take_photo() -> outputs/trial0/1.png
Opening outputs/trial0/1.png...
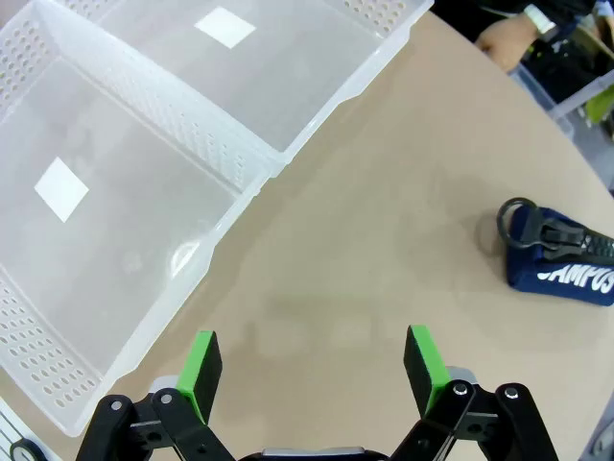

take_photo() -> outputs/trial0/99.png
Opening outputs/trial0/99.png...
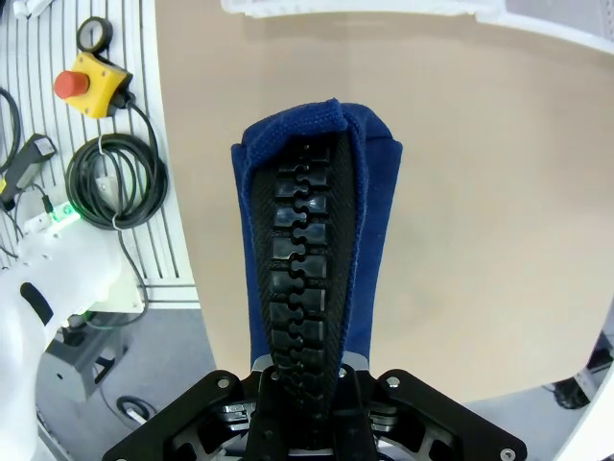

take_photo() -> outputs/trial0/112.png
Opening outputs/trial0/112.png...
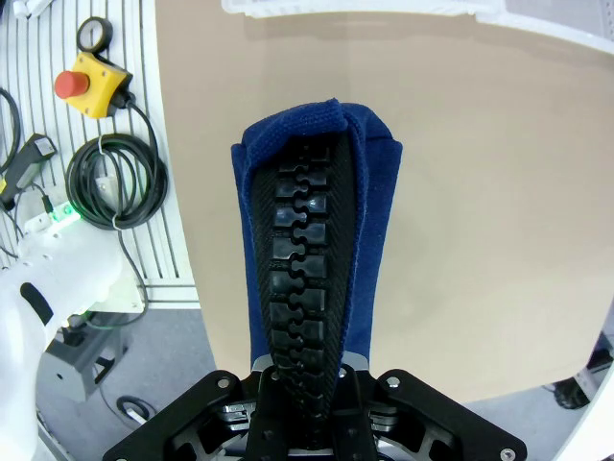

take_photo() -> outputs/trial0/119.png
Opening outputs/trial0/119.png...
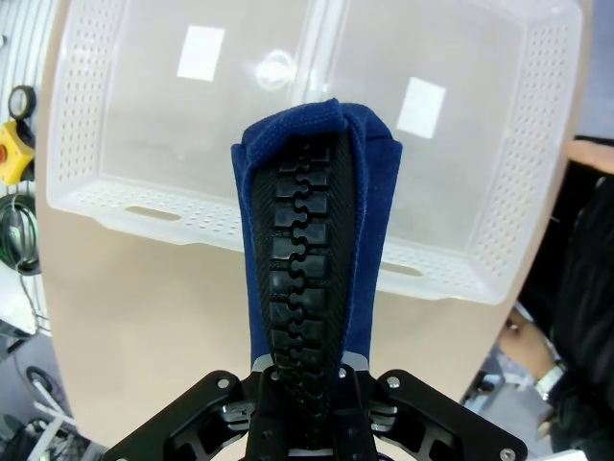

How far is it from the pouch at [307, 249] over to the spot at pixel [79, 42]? As the crow flies, the pouch at [307, 249] to the spot at pixel [79, 42] is 298 mm.
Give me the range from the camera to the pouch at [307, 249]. In this image, the depth of the pouch at [307, 249] is roughly 80 mm.
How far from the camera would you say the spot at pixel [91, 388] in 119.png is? Relative to the camera, the spot at pixel [91, 388] in 119.png sits at a depth of 432 mm.
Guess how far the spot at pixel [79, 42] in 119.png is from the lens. Seen from the camera, the spot at pixel [79, 42] in 119.png lies at a depth of 222 mm.
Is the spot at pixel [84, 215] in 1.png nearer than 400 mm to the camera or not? yes
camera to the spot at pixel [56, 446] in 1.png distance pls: The z-distance from the camera to the spot at pixel [56, 446] in 1.png is 206 mm.
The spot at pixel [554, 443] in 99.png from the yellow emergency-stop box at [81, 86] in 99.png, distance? The distance separating the spot at pixel [554, 443] in 99.png and the yellow emergency-stop box at [81, 86] in 99.png is roughly 3249 mm.
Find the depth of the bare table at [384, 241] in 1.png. The photo places the bare table at [384, 241] in 1.png at a depth of 277 mm.
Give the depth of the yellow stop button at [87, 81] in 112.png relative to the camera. Measured from the camera, the yellow stop button at [87, 81] in 112.png is 364 mm away.
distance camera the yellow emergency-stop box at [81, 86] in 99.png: In camera coordinates, the yellow emergency-stop box at [81, 86] in 99.png has a depth of 352 mm.
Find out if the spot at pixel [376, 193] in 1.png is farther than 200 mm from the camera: yes
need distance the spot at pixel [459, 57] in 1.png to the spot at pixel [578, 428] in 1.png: The spot at pixel [459, 57] in 1.png and the spot at pixel [578, 428] in 1.png sit about 471 mm from each other.
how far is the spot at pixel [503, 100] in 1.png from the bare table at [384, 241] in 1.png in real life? Taking depth into account, the bare table at [384, 241] in 1.png and the spot at pixel [503, 100] in 1.png are 224 mm apart.
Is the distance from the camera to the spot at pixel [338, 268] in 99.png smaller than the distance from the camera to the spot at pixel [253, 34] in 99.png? yes
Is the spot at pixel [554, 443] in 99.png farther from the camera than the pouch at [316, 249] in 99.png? yes
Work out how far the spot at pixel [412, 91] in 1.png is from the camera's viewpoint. The spot at pixel [412, 91] in 1.png is at a depth of 304 mm.
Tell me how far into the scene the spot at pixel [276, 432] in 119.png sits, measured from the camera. From the look of it, the spot at pixel [276, 432] in 119.png is 77 mm from the camera.
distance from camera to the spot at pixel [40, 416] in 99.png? The spot at pixel [40, 416] in 99.png is at a depth of 2003 mm.
